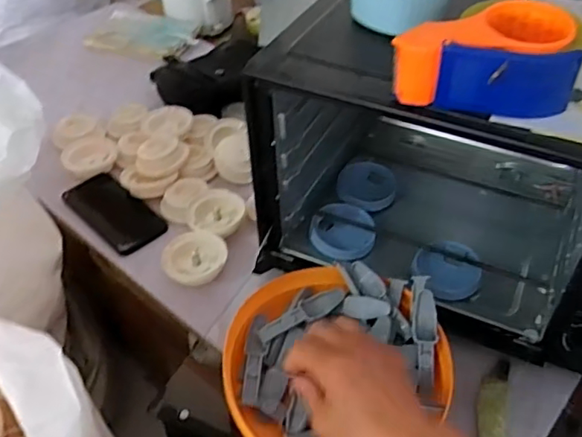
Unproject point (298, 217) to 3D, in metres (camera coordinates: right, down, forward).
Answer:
(0.011, -0.002, 0.736)

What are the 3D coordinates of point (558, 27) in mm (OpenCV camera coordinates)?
(238, -169, 486)

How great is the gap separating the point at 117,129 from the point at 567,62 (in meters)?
0.70

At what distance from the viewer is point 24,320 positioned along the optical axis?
707mm

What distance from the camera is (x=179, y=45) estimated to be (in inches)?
44.41

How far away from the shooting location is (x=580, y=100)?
47.8 centimetres

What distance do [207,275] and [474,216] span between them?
37.8cm

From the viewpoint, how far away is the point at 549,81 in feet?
1.48

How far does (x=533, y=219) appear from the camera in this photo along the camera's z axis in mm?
788

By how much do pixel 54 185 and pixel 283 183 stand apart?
1.247ft

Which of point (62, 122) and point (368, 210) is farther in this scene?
point (62, 122)

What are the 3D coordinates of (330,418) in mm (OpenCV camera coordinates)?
(29, 141, 400)

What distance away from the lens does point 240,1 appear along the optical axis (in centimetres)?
134.4

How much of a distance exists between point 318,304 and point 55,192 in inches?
17.99

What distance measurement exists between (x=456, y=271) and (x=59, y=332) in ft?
1.74

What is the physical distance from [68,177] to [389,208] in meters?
0.47

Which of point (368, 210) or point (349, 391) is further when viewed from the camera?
point (368, 210)

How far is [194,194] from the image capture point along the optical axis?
2.656 ft

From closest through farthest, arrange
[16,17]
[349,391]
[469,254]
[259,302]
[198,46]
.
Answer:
[349,391] → [259,302] → [469,254] → [198,46] → [16,17]

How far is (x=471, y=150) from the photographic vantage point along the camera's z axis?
0.85 m

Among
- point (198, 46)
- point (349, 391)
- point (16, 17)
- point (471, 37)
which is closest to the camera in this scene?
point (349, 391)

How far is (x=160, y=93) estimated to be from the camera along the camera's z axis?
0.99 meters

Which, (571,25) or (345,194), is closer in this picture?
(571,25)
